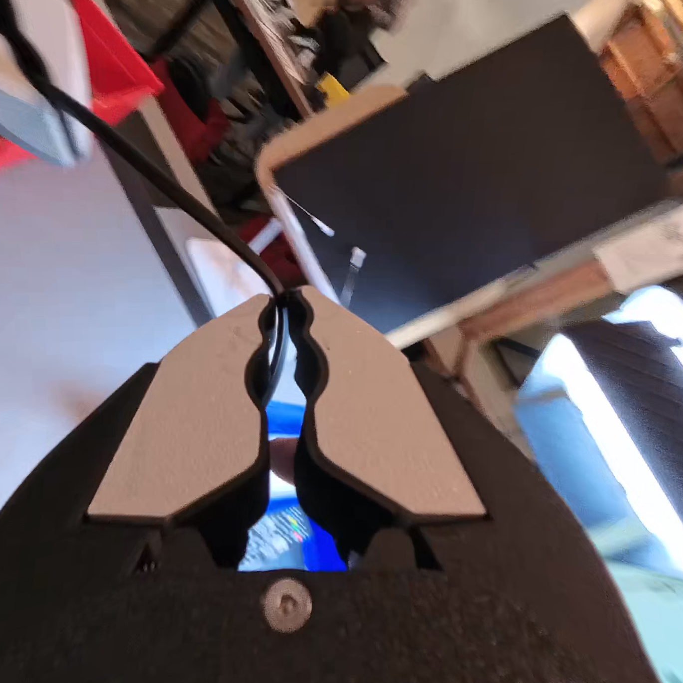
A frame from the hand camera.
Which is nearer to the camera, would you say: point (x=72, y=606) or point (x=500, y=272)?
point (x=72, y=606)

I want to know how far point (x=72, y=606) is from point (x=92, y=250).
The distance is about 19.0in.

Does point (x=480, y=97) or point (x=675, y=336) sit farther from the camera?
I'd go with point (x=480, y=97).

Give an estimate of the distance between point (x=93, y=97) and point (x=480, y=97).
It comes to 21.2in.

